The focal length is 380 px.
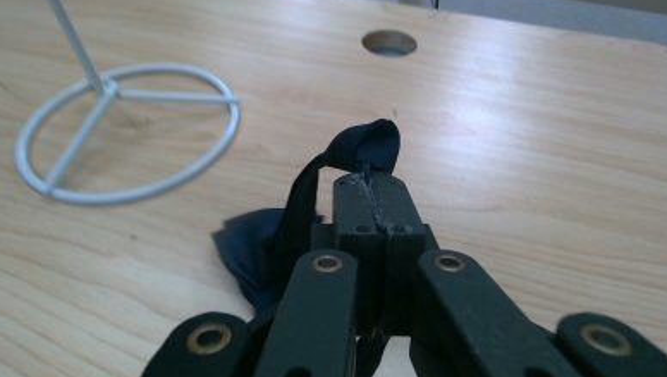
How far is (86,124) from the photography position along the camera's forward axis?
218 millimetres

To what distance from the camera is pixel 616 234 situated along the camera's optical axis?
19.9 cm

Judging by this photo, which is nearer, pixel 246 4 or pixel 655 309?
pixel 655 309

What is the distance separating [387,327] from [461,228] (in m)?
0.13

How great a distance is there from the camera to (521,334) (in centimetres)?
5.4

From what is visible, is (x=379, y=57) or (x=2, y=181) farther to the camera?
(x=379, y=57)

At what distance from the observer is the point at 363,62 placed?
0.31 m

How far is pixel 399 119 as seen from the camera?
26.0cm

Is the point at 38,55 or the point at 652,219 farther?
the point at 38,55

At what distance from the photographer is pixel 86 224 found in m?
0.20

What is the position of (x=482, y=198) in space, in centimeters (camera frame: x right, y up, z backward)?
(8.6, -0.6, -21.4)

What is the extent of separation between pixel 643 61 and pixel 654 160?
0.448ft

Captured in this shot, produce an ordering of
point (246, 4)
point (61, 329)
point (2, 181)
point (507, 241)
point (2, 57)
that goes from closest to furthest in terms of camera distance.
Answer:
point (61, 329), point (507, 241), point (2, 181), point (2, 57), point (246, 4)

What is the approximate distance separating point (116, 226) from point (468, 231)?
187 mm

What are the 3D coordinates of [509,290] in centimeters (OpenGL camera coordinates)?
(8.4, -4.8, -17.8)

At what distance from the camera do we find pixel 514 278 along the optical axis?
0.596 ft

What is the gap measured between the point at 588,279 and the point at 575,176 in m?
0.07

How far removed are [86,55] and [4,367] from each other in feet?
0.52

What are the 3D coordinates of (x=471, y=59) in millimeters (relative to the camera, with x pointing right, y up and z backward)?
(117, 109, -313)

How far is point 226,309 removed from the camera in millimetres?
170

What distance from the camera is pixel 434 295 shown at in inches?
2.58

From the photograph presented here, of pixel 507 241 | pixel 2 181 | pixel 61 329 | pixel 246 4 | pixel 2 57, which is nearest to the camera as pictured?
pixel 61 329

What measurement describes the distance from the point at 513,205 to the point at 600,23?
1904 mm
